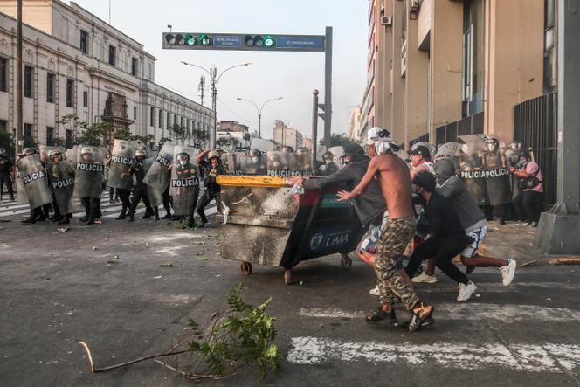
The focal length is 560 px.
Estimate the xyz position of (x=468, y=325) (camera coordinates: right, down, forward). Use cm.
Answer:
(163, 121, 508)

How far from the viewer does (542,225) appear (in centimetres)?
923

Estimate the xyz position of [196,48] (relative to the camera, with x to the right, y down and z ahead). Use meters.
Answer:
(-3.98, -6.20, 23.77)

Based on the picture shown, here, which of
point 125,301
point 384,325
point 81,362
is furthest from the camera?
point 125,301

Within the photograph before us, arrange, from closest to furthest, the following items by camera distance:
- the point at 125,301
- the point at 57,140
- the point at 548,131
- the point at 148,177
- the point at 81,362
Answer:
the point at 81,362 < the point at 125,301 < the point at 548,131 < the point at 148,177 < the point at 57,140

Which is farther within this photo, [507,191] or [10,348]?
[507,191]

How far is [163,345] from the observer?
455 centimetres

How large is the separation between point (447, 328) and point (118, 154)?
11.9 m

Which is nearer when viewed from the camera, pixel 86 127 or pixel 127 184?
pixel 127 184

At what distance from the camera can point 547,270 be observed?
7832mm

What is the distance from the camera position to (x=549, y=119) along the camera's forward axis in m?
11.5

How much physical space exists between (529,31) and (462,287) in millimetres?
10583

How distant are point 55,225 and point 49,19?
117 ft

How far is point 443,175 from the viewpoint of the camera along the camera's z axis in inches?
246

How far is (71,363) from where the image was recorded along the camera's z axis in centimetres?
413

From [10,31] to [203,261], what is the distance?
33.0 m

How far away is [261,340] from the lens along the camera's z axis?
401 cm

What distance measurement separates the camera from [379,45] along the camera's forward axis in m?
44.7

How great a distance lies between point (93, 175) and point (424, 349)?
1125cm

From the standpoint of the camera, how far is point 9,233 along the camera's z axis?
11.7 meters

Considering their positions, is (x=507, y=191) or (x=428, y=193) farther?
(x=507, y=191)

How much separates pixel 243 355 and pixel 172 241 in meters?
7.01

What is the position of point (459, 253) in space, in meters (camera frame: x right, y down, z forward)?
(1.88, 0.67, 6.17)
